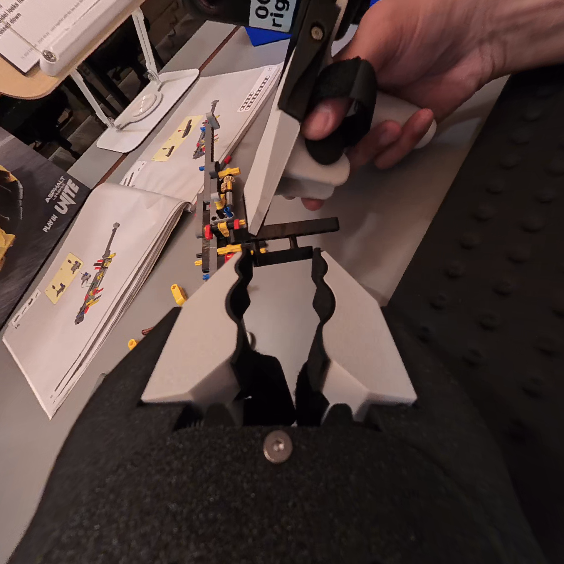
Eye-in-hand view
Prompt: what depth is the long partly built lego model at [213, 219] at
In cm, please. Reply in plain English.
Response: Its depth is about 22.7 centimetres.

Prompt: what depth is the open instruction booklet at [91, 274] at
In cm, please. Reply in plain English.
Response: Around 30.3 centimetres.

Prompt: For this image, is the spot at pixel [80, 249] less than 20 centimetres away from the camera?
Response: No

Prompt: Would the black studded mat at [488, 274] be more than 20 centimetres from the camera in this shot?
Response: No

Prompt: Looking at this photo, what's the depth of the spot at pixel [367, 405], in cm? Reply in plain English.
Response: About 6.3 centimetres.

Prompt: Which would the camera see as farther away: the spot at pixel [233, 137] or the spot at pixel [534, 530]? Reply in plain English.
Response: The spot at pixel [233, 137] lies farther out.

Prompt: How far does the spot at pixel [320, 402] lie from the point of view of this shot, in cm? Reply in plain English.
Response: About 15.3 centimetres.

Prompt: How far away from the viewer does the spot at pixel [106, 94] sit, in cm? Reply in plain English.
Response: Maybe 216.4 centimetres.

